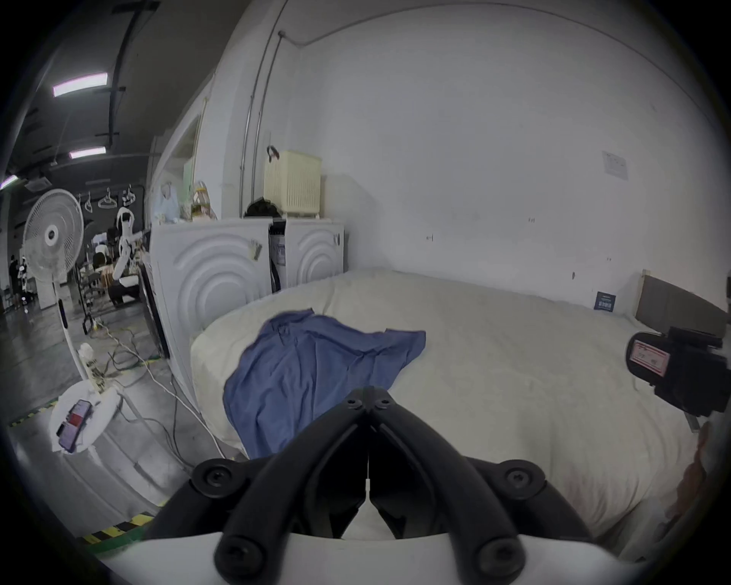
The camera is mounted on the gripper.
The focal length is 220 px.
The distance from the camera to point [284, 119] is 1.65 m.
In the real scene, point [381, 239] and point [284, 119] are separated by 1.69 m, point to point.
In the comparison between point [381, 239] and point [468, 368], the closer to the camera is point [468, 368].
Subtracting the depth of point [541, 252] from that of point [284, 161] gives 0.18 m.
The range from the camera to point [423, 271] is 1.43 m.
